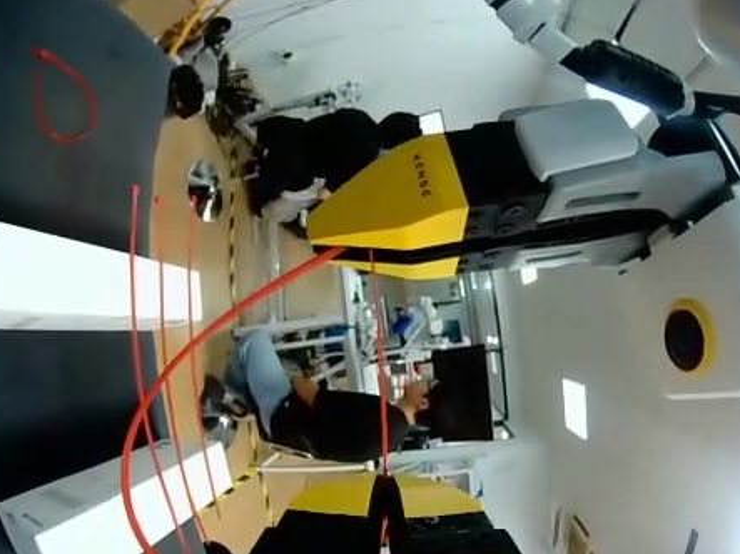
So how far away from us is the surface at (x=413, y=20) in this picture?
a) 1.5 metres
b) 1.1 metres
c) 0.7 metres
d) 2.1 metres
d) 2.1 metres

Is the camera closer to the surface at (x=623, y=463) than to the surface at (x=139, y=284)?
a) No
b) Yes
a) No

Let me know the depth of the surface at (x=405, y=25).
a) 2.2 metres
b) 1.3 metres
a) 2.2 metres

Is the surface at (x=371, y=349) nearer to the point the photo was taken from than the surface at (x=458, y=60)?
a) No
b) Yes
b) Yes

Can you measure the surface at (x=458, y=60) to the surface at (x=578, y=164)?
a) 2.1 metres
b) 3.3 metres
b) 3.3 metres

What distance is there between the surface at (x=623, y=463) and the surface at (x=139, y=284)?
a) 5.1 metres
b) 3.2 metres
b) 3.2 metres

